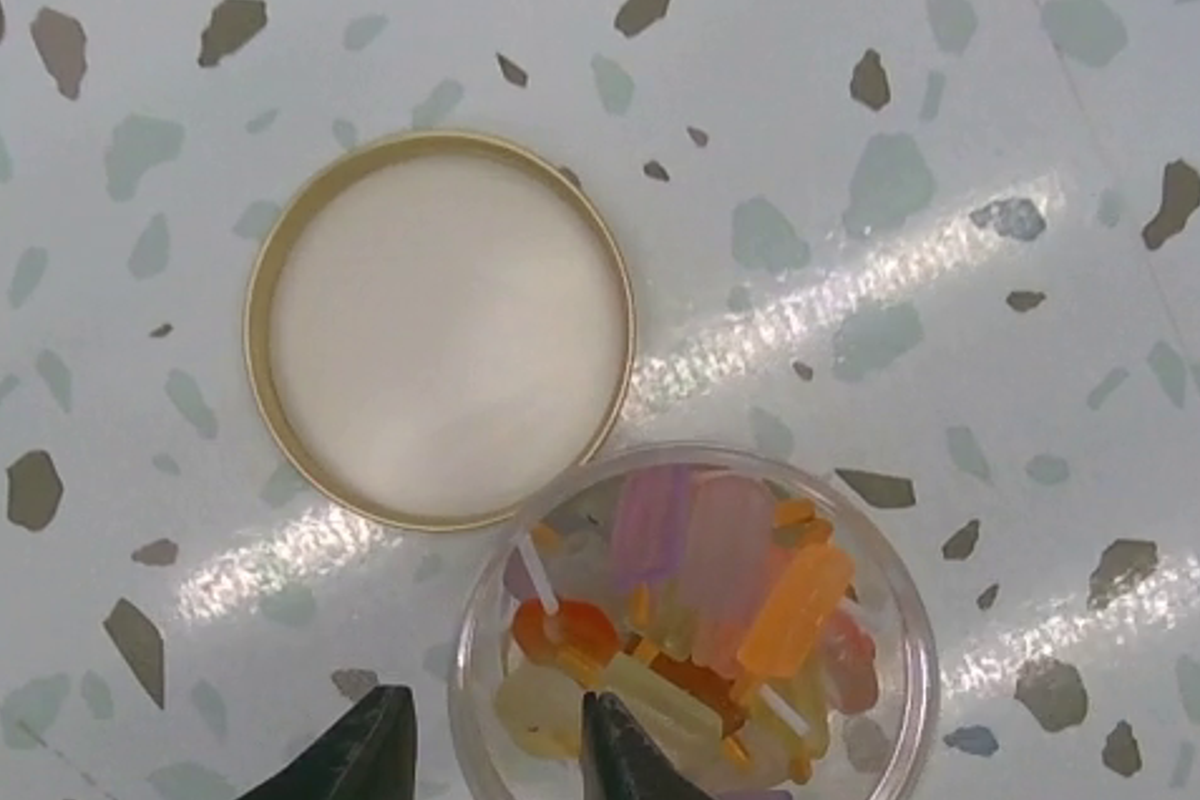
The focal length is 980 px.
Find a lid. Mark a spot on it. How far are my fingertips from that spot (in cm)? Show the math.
Where the fingertips would meet: at (495, 708), depth ≈ 14.8 cm
Lid: at (441, 300), depth ≈ 22.0 cm
Ahead = object depth − fingertip depth = 22.0 − 14.8 = 7.2 cm
Right of the fingertips ≈ -1.6 cm
Down from the fingertips ≈ -7.9 cm
Distance = √(ahead² + right² + down²) = √(7.2² + (-1.6)² + (-7.9)²) = 10.8 cm
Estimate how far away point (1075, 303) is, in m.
0.213
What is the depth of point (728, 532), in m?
0.170
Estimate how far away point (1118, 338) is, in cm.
21.3
